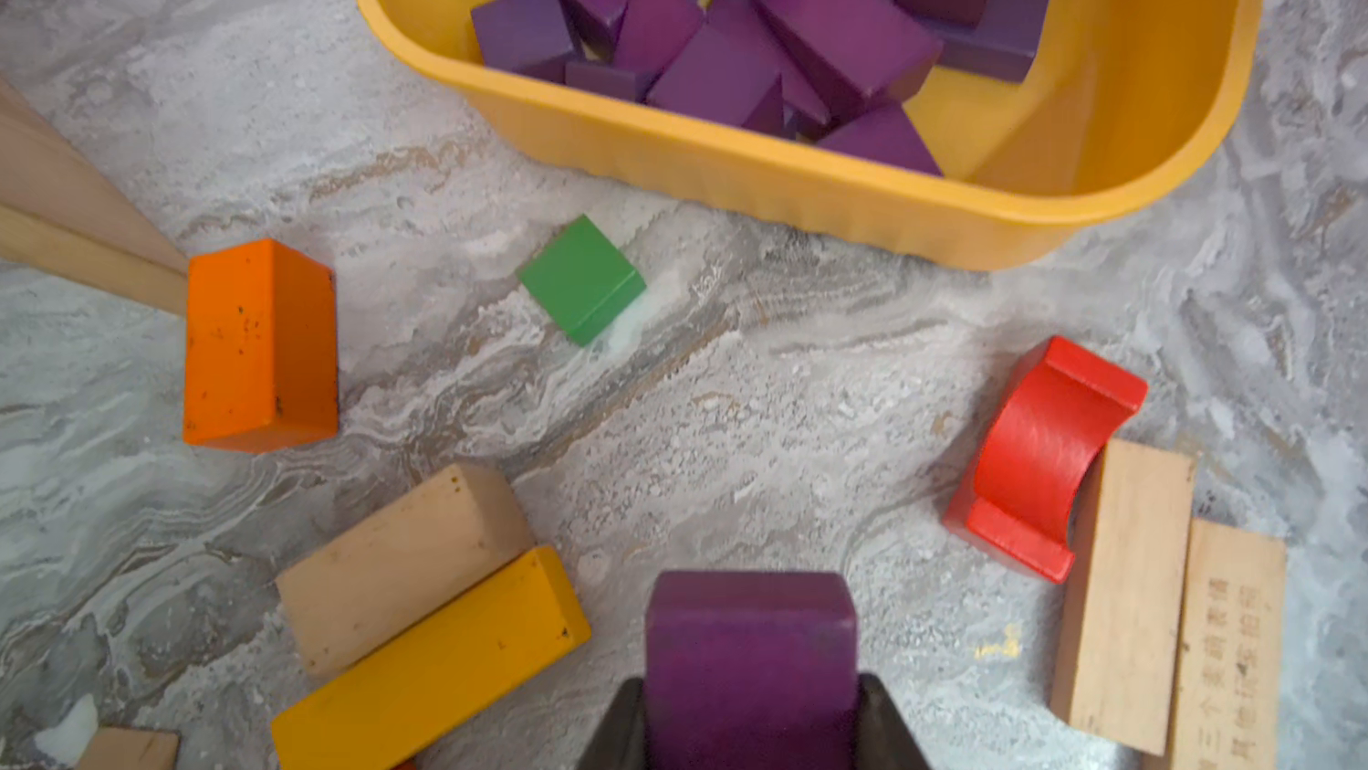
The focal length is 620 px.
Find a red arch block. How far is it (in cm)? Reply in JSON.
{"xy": [1044, 454], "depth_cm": 17.6}
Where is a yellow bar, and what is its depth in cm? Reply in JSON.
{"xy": [428, 680], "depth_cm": 17.9}
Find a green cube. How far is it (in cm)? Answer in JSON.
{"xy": [583, 276], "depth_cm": 20.4}
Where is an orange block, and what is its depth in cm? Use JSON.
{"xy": [258, 344], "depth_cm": 19.2}
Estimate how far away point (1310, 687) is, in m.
0.173
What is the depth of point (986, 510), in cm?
16.4
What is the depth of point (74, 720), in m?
0.200
